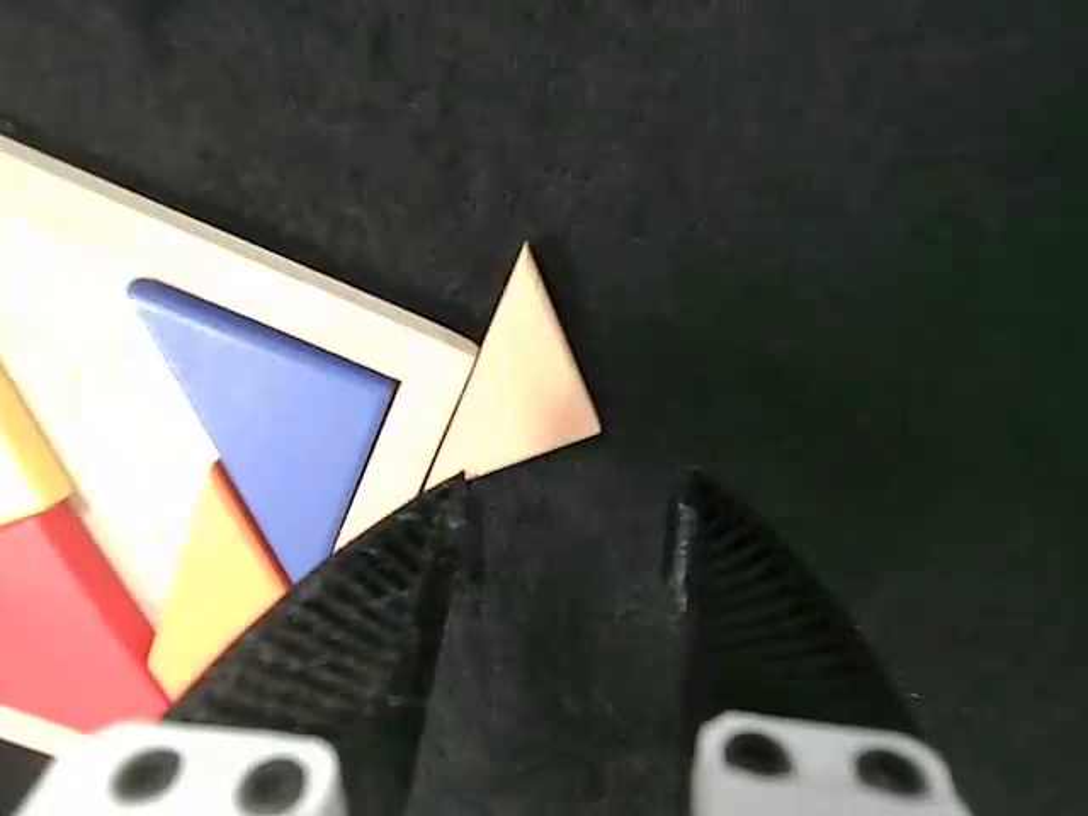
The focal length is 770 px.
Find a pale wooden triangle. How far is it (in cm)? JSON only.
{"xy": [519, 383], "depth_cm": 13.4}
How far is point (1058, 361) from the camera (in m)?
0.140
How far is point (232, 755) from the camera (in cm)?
7.5
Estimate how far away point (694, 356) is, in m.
0.139
